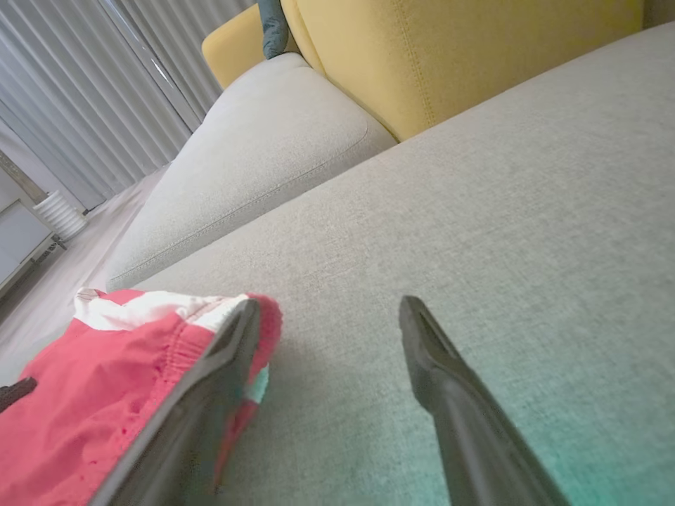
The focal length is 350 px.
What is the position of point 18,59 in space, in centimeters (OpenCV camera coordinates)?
(-281.5, -172.2, 296.4)

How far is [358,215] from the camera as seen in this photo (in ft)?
0.817

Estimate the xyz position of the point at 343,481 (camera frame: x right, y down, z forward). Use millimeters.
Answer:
(2, 81, 116)

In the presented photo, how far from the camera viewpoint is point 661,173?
0.162 metres

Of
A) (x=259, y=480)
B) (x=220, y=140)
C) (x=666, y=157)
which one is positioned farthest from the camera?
(x=220, y=140)

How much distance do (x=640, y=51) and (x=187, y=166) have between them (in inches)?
30.30

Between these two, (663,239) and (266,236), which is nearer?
(663,239)

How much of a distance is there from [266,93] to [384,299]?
3.441ft

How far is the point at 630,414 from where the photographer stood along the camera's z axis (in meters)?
0.099

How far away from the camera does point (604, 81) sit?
0.256 m

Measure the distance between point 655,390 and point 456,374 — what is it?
74mm

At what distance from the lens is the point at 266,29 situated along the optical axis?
6.932ft

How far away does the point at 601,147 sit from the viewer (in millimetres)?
195

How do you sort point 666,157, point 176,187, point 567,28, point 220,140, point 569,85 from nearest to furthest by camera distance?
1. point 666,157
2. point 569,85
3. point 567,28
4. point 176,187
5. point 220,140

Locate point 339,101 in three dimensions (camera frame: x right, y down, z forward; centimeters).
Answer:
(0.4, -29.7, 70.6)

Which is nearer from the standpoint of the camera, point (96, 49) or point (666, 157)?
point (666, 157)

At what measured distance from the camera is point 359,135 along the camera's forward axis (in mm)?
542

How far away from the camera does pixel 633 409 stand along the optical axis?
0.326 ft

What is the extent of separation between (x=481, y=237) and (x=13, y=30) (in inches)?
171.55

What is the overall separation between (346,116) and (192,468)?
610 mm

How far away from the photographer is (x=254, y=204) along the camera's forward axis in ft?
1.747

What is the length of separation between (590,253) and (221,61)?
2.849 meters

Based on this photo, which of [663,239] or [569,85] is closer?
[663,239]
